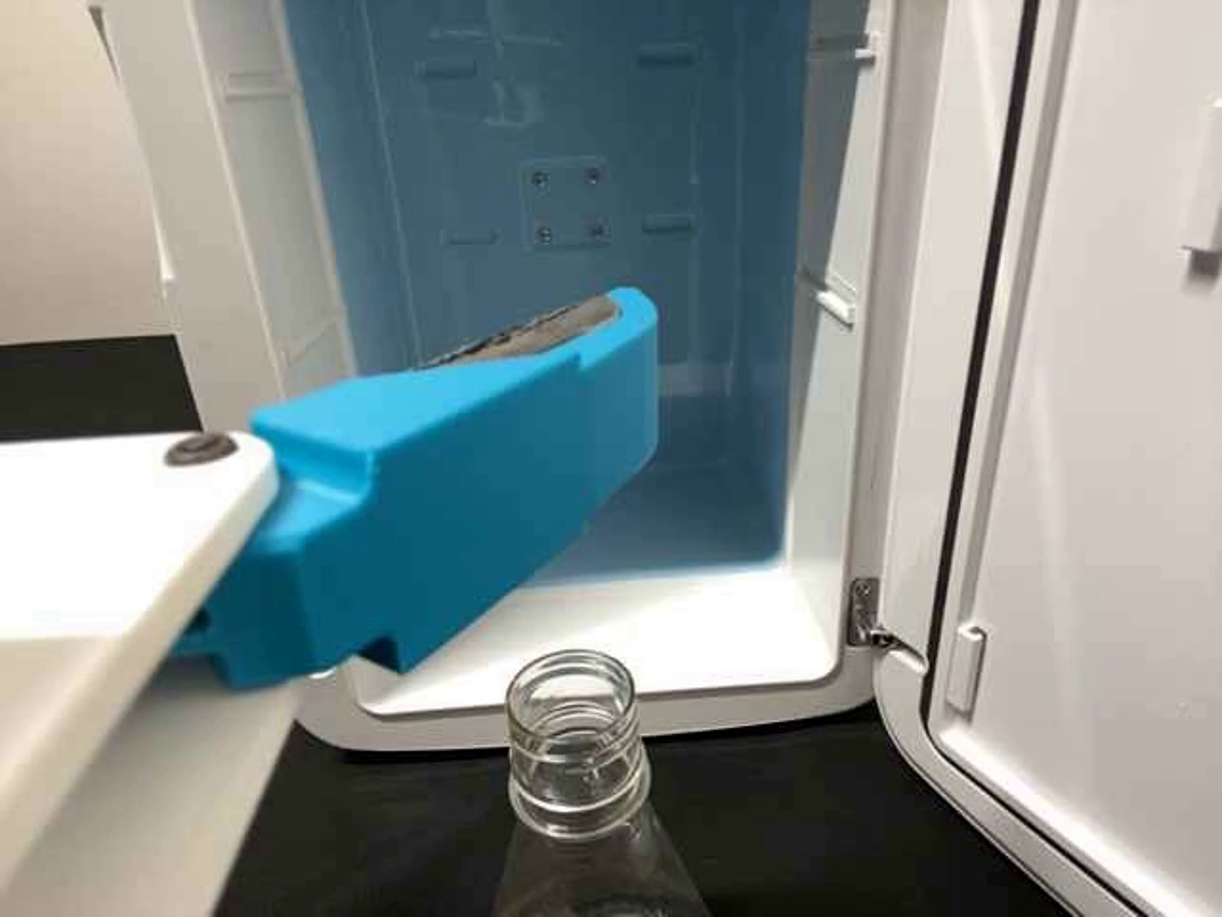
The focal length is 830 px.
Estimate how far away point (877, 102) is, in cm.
27.6
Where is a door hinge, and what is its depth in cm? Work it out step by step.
Position in the image: (867, 631)
Endpoints: (871, 577), (871, 644)
Span in the image = 644 - 577 = 67 px
Real span: about 2.7 cm
Depth = focal length * real span / span in the image = 830 * 2.7 / 67 = 33.4 cm
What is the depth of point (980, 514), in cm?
27.1
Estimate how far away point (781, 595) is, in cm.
42.1
